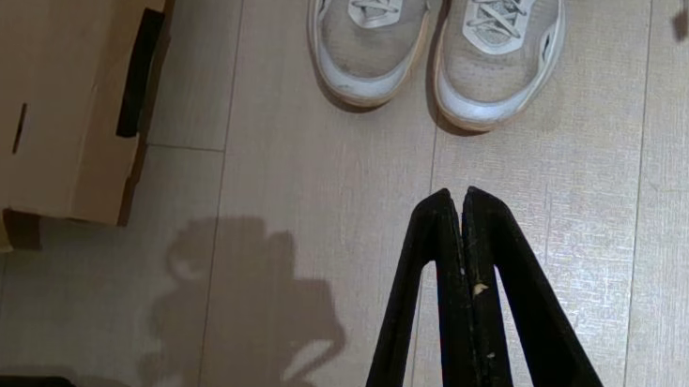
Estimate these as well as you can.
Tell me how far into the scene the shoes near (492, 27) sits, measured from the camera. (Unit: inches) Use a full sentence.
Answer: The shoes near (492, 27) appears at a camera distance of 21.2 in.
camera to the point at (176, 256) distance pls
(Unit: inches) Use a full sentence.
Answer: The camera is separated from the point at (176, 256) by 24.0 in.
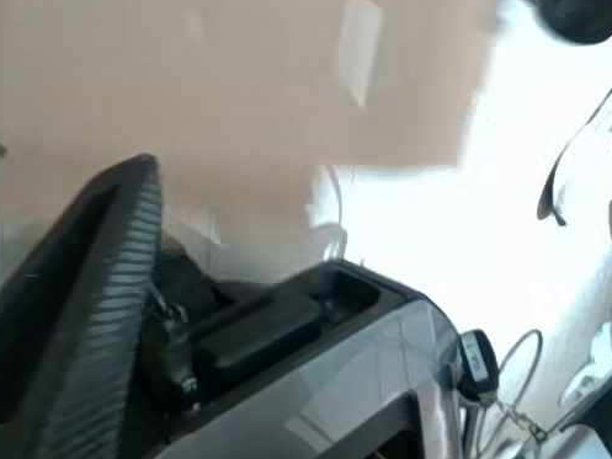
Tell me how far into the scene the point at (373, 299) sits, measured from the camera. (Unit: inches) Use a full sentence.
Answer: The point at (373, 299) appears at a camera distance of 23.7 in.
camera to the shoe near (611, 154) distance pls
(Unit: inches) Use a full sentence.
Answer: The camera is separated from the shoe near (611, 154) by 51.3 in.
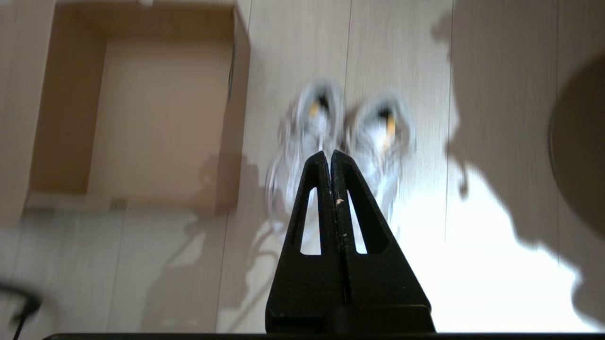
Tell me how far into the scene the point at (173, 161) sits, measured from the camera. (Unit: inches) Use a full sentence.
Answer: The point at (173, 161) appears at a camera distance of 23.6 in.
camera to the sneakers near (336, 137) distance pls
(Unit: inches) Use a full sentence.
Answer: The camera is separated from the sneakers near (336, 137) by 19.2 in.
